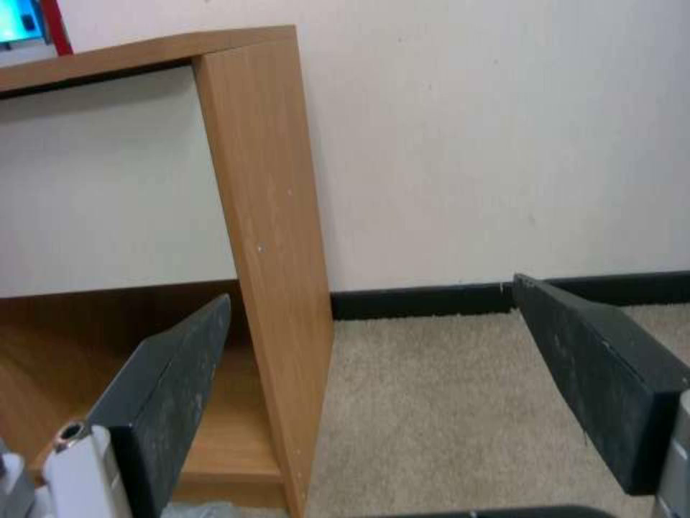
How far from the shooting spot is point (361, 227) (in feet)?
2.48

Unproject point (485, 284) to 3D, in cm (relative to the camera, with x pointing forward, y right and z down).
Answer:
(77.6, 31.1, 3.9)

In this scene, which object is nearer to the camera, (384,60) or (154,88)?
(154,88)

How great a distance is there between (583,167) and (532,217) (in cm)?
11.2

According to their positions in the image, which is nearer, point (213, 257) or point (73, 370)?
point (213, 257)

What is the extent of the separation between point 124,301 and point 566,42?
89.2 centimetres

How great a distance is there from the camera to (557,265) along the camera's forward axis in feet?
2.48

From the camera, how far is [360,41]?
0.62 metres

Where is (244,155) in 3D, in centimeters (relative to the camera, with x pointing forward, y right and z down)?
(35.4, -10.1, -8.0)

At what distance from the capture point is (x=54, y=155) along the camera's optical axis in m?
0.33

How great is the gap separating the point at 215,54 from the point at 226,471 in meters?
0.38

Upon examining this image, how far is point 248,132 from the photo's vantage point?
365 mm

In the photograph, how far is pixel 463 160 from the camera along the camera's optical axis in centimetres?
68.7

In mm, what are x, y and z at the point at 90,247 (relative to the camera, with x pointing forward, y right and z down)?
(367, -268, -11)

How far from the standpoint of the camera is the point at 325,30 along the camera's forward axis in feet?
2.03

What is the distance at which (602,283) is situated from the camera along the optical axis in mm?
756

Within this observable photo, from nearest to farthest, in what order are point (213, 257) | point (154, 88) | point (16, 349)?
point (154, 88) < point (213, 257) < point (16, 349)

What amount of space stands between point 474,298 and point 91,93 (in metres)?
0.72

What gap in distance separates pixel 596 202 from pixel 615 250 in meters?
0.10

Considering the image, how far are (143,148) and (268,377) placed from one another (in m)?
0.22

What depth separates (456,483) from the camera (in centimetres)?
50.6

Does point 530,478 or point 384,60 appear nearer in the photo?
point 530,478

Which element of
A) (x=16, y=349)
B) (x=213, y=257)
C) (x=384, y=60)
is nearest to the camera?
(x=213, y=257)
